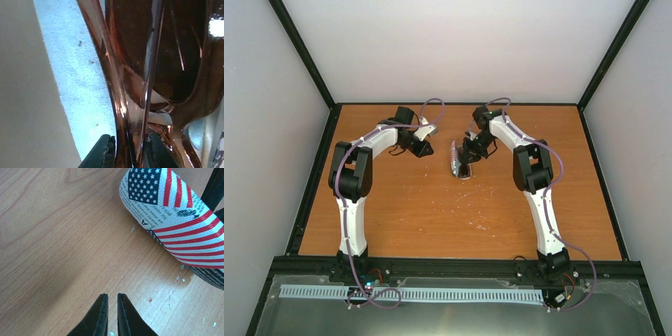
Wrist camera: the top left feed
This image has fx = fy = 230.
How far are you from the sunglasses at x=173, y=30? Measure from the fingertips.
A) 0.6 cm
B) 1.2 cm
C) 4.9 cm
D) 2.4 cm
C) 4.9 cm
